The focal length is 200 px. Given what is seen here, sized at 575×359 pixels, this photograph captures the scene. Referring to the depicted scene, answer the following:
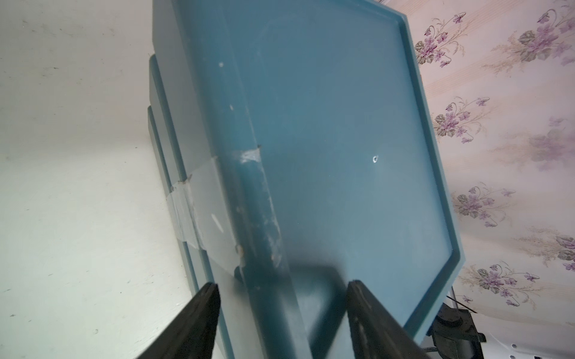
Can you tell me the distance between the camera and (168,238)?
0.823 ft

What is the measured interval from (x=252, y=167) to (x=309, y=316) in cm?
6.1

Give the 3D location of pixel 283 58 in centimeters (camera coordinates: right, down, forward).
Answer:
(0.0, -5.2, 9.4)

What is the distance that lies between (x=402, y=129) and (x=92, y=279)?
12.67 inches

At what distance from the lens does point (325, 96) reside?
0.353ft

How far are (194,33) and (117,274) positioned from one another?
0.849 feet

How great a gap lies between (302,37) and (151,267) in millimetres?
270

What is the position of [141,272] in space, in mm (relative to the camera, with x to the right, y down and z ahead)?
(-164, 103, 231)

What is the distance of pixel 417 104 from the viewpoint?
171mm

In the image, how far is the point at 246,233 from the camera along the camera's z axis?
0.212ft

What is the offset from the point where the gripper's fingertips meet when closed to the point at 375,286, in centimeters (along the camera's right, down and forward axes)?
(4.9, 0.5, 1.3)

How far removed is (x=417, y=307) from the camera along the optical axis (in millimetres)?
129

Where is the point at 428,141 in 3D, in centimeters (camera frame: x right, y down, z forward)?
(12.3, -2.8, 17.2)

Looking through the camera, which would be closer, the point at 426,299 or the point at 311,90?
the point at 311,90

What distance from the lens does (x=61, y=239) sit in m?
0.200

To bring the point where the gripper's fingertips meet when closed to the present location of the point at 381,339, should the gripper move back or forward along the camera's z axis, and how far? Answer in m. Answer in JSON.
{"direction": "back", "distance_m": 0.032}

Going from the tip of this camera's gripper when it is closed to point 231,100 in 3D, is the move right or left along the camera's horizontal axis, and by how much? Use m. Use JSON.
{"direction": "left", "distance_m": 0.018}

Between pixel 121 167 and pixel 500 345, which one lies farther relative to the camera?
pixel 500 345

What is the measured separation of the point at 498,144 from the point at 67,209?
0.875m

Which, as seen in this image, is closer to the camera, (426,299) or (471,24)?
(426,299)

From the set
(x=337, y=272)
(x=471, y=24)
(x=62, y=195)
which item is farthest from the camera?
(x=471, y=24)

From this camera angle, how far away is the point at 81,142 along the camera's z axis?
0.218 metres

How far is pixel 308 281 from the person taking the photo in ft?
0.276

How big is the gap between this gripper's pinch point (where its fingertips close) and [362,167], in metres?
0.076

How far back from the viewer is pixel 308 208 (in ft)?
0.298

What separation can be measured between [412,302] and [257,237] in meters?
0.123

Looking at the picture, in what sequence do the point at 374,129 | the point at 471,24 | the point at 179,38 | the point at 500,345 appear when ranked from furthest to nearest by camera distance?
the point at 471,24 > the point at 500,345 > the point at 374,129 > the point at 179,38
